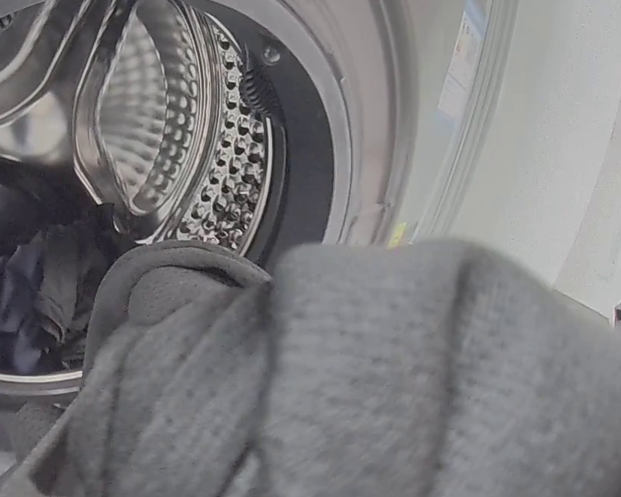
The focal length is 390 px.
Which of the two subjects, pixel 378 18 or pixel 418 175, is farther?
pixel 418 175

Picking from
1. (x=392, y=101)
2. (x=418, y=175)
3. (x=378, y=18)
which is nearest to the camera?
(x=378, y=18)

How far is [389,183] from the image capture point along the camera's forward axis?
0.32 metres

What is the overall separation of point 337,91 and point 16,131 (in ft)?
1.09

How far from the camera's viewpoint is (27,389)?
0.24m

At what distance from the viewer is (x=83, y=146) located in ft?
1.23

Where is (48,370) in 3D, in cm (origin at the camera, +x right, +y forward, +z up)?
(-19.9, 26.9, -11.1)

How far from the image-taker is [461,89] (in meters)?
0.34

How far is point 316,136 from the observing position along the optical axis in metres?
0.24

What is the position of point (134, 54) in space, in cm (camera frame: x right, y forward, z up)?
(-19.6, 38.3, 22.5)

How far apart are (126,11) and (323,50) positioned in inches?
12.06

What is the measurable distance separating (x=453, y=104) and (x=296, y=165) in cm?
16.9

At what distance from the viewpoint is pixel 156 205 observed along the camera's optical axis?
51.4 centimetres

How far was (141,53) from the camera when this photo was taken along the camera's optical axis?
0.39 metres

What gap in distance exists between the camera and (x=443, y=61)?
29.4 cm

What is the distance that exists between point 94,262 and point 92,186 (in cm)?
13.8

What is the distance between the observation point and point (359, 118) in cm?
25.4

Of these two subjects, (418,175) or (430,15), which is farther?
(418,175)

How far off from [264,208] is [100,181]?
0.23 metres

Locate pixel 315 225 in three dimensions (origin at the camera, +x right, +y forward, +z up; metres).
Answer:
(0.004, 0.287, 0.016)

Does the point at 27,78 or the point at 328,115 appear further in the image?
the point at 27,78

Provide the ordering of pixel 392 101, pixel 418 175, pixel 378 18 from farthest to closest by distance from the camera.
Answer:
pixel 418 175 → pixel 392 101 → pixel 378 18

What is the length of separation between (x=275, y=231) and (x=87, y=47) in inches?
10.99
